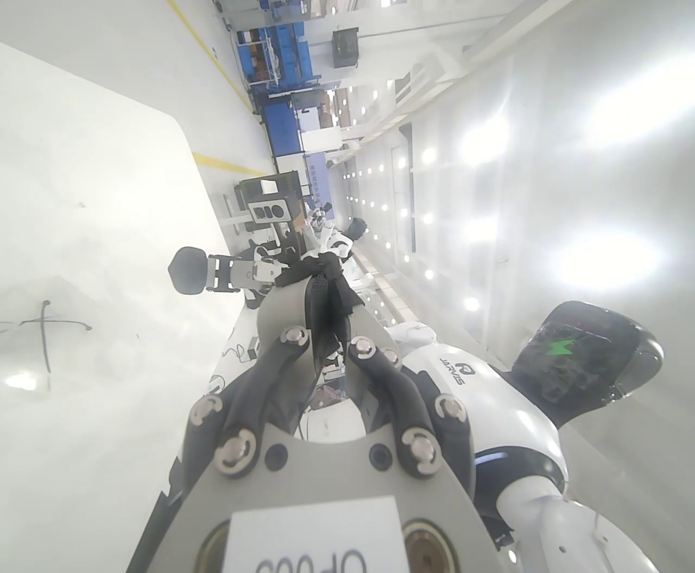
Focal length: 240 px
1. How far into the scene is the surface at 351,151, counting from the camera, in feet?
21.1 feet.
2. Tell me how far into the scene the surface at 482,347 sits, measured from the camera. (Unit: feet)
16.4 feet.
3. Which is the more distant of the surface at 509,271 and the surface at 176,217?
The surface at 509,271.
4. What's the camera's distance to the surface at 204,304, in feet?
2.0 feet.
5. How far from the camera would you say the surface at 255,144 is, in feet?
15.3 feet.
